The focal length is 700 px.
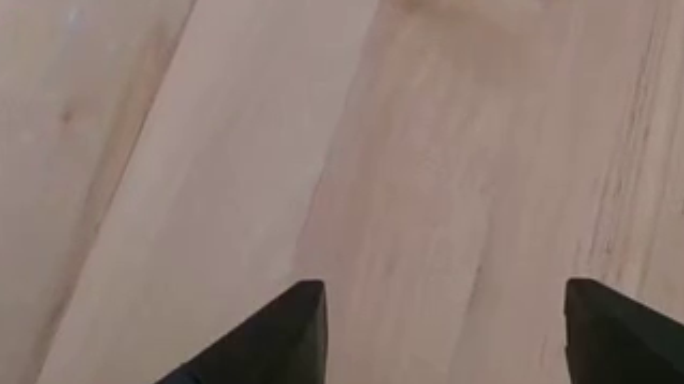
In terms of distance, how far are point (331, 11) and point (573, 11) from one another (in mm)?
75

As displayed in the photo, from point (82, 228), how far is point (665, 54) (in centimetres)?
17.5

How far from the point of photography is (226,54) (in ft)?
0.611

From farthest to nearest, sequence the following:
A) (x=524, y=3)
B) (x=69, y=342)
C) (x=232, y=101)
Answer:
(x=524, y=3) → (x=232, y=101) → (x=69, y=342)

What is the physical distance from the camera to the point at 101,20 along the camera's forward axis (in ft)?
0.601

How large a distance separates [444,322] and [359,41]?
0.263 ft

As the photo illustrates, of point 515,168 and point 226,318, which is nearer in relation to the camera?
point 226,318

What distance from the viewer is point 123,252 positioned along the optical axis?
0.170 m

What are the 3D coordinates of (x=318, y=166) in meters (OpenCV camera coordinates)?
(-0.006, -0.007, 0.183)

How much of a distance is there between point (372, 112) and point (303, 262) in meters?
0.045

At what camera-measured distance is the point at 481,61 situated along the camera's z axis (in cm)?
19.8

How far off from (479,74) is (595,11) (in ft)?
0.150

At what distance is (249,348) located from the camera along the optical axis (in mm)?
80

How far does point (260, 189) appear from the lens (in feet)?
0.587

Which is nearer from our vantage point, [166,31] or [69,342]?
[69,342]

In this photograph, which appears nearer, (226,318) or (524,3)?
(226,318)

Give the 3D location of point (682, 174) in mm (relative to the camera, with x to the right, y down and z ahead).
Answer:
(102, -5, 200)

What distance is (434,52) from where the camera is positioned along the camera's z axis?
19.6cm

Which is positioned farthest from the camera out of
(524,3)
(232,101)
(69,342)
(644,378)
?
(524,3)

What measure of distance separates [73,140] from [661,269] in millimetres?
161

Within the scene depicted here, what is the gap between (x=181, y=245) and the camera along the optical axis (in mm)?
172

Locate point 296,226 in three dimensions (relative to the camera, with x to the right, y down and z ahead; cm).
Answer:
(-1.1, 0.9, 17.8)

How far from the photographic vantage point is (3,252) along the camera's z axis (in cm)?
16.6
